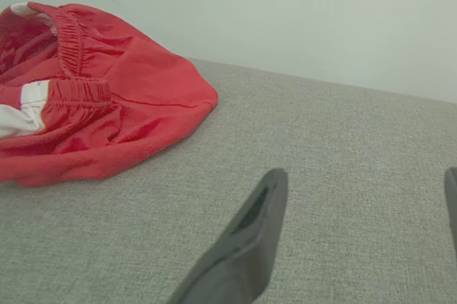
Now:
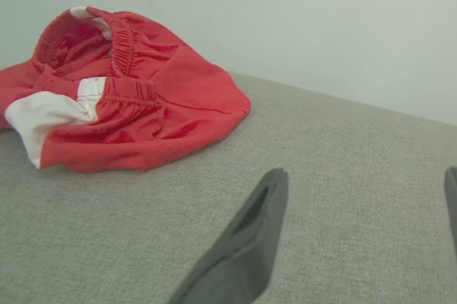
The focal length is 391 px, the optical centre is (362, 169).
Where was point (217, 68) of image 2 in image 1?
[179, 59]
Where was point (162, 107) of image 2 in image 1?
[118, 107]
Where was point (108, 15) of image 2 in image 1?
[53, 10]
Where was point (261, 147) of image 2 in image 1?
[230, 142]
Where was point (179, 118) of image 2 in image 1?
[138, 117]
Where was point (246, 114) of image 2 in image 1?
[213, 106]
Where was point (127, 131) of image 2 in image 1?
[79, 138]
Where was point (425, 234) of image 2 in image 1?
[411, 223]
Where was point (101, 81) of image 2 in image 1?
[44, 86]
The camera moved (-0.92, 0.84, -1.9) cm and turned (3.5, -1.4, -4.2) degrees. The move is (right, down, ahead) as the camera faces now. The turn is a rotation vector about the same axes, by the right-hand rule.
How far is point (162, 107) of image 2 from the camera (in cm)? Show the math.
In image 1: (118, 107)
Lens distortion: small
Corrected for the turn = (118, 107) rotated by (-3.5, 1.4, 4.2) degrees = (137, 115)
Parallax in x = 137 − 162 = -25 px
Pixels from centre = 137 − 362 = -225 px
Depth = (focal length × move right − pixels from centre × move ahead) ÷ parallax = (391 × (-0.92) − (-225) × (-1.9)) ÷ (-25) = (-359.72 − 427.5) ÷ (-25) = -787.22 ÷ (-25) = 31.5 cm
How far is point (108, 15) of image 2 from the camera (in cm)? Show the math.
In image 1: (53, 10)
Lens distortion: too large to triangulate
Depth ≈ 34.0 cm
